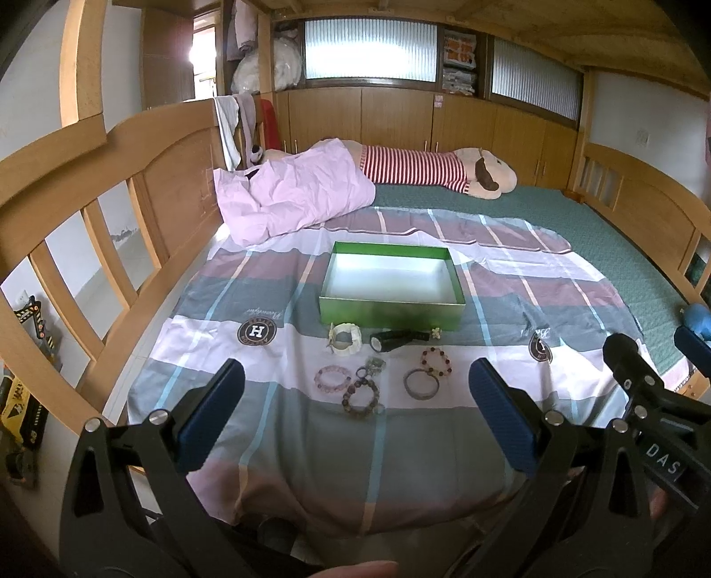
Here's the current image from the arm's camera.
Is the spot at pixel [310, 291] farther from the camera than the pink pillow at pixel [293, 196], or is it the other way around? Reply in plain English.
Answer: The pink pillow at pixel [293, 196], by depth.
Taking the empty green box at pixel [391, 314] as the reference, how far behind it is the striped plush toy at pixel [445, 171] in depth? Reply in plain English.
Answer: Close to 26.3 in.
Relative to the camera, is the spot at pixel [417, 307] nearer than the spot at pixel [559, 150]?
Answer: Yes
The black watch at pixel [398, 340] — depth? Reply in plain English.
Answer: 19.4 in or so.
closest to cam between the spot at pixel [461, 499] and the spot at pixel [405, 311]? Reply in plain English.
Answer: It looks like the spot at pixel [461, 499] is nearer.
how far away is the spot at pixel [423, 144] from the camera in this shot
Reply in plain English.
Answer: Its depth is about 52.1 in.
